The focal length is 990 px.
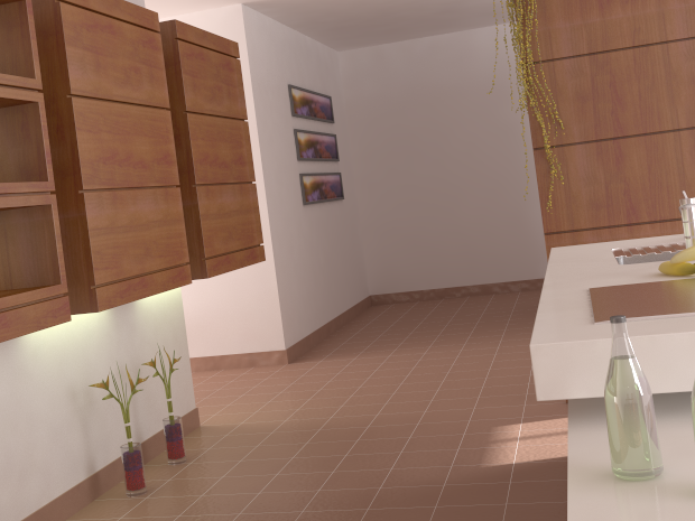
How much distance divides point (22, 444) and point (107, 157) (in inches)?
42.8

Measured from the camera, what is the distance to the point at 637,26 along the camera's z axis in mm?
4547

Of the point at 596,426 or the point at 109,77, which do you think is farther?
the point at 109,77

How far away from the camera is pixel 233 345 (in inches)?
273

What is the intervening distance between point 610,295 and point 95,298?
6.23 ft

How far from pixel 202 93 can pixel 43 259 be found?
1.70 m

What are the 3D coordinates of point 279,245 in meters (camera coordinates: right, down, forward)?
(-0.48, -0.10, 6.98)

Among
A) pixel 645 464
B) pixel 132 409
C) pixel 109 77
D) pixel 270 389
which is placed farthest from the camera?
pixel 270 389

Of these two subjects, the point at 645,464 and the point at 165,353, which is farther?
the point at 165,353

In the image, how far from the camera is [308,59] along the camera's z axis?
8.40 meters

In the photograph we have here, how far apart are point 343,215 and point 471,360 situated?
3123 mm

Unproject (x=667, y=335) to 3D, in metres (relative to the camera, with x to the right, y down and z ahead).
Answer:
(0.54, 0.12, 1.73)

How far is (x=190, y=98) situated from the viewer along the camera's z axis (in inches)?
179

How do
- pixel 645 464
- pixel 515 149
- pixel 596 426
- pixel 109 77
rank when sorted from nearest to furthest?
1. pixel 645 464
2. pixel 596 426
3. pixel 109 77
4. pixel 515 149

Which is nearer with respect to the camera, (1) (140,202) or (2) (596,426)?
(2) (596,426)

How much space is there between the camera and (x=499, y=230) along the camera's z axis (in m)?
9.44

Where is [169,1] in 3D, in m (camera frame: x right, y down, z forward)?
(-1.16, -1.69, 6.33)

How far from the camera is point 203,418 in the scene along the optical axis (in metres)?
5.39

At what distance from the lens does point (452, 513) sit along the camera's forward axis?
11.2ft

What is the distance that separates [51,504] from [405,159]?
6.37 metres

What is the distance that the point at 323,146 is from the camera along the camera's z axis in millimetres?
8543

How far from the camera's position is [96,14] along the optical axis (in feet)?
12.0

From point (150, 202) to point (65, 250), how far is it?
0.59 meters
